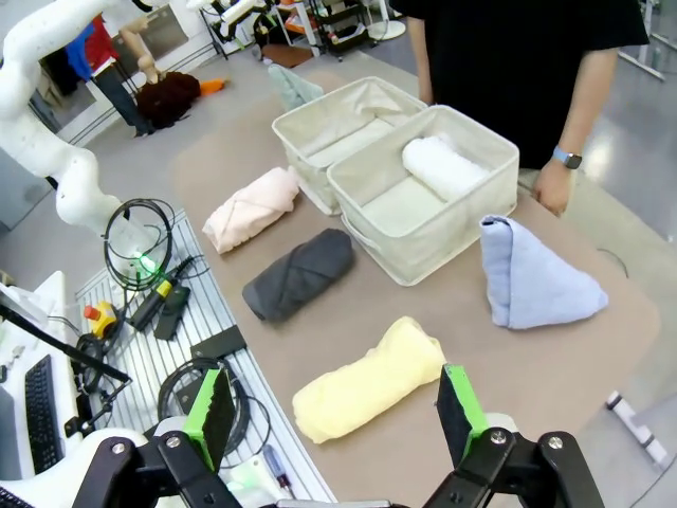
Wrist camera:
Report the depth value at the blue cone @ (534, 275). [meters]
=> About 0.48 m.
How much distance separates the camera from the yellow roll @ (365, 382), in meters?
=> About 0.50 m.
I need to know which is nearer the camera, pixel (608, 235) or pixel (109, 85).
=> Pixel (608, 235).
